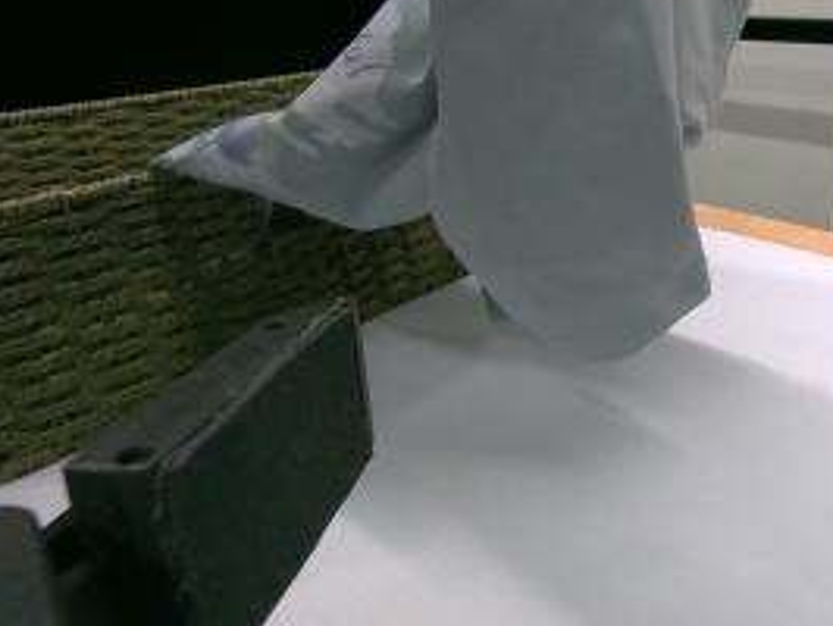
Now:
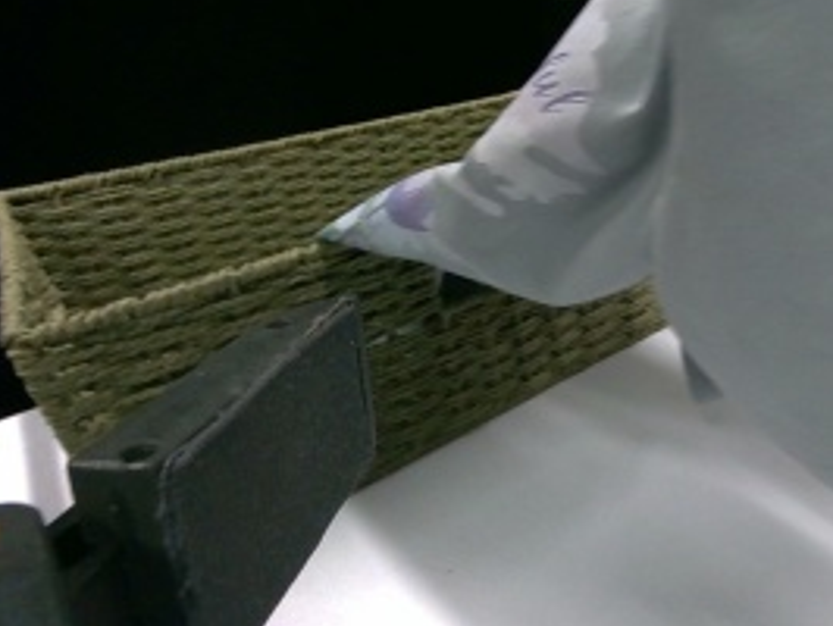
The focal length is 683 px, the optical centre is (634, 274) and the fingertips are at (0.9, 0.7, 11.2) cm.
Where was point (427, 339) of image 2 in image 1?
[259, 264]
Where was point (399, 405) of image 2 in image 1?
[233, 322]
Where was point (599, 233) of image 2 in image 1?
[395, 173]
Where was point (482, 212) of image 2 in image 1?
[300, 152]
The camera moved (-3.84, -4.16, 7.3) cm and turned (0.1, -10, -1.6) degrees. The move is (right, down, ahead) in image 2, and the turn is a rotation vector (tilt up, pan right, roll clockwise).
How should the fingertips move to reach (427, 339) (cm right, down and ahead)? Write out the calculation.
In image 1: (259, 264)
Lens distortion: small
With the camera's turn undone = (259, 264) rotated by (-0.1, 10, 1.6) degrees = (402, 258)
Parallax in y = 258 - 339 = -81 px
Pixels from centre = 258 - 274 = -16 px
Depth = (focal length * move down - pixels from centre * move ahead) / parallax = (683 * (-4.16) - (-16) * 7.3) / (-81) = (-2841.28 - (-116.8)) / (-81) = -2724.48 / (-81) = 33.6 cm
Right of the camera = (x - centre x) * depth / focal length = (427 - 634) * 33.6 / 683 = -10.2 cm
Down from the camera = (y - centre y) * depth / focal length = (339 - 274) * 33.6 / 683 = 3.2 cm
From the fingertips = (right, down, depth) - fingertips = (-10.2, 3.2, 33.6) - (0.9, 0.7, 11.2) = (-11.1, 2.5, 22.4) cm
Between the fingers? no
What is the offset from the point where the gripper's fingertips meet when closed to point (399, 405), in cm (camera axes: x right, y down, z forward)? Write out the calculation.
In image 1: (233, 322)
Lens distortion: small
With the camera's turn undone = (233, 322) rotated by (-0.1, 10, 1.6) degrees = (379, 311)
Parallax in y = 311 - 405 = -94 px
Pixels from centre = 311 - 274 = 37 px
Depth = (focal length * move down - pixels from centre * move ahead) / parallax = (683 * (-4.16) - 37 * 7.3) / (-94) = (-2841.28 - 270.1) / (-94) = -3111.38 / (-94) = 33.1 cm
Right of the camera = (x - centre x) * depth / focal length = (399 - 634) * 33.1 / 683 = -11.4 cm
Down from the camera = (y - centre y) * depth / focal length = (405 - 274) * 33.1 / 683 = 6.3 cm
From the fingertips = (right, down, depth) - fingertips = (-11.4, 6.3, 33.1) - (0.9, 0.7, 11.2) = (-12.3, 5.6, 21.9) cm
Between the fingers? no
